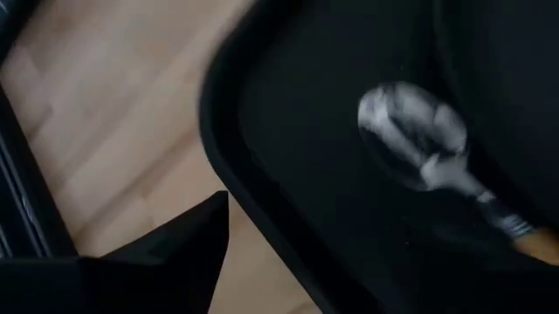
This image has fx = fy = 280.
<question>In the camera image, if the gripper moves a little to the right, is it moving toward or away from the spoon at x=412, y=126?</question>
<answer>Toward</answer>
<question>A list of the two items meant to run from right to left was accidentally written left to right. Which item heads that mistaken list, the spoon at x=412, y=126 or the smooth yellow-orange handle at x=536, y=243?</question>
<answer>The spoon</answer>
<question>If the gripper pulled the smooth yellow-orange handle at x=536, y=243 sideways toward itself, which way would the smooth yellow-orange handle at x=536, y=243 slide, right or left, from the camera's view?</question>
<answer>Left</answer>
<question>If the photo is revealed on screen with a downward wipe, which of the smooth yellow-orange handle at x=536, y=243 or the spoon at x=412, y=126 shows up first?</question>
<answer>The spoon</answer>
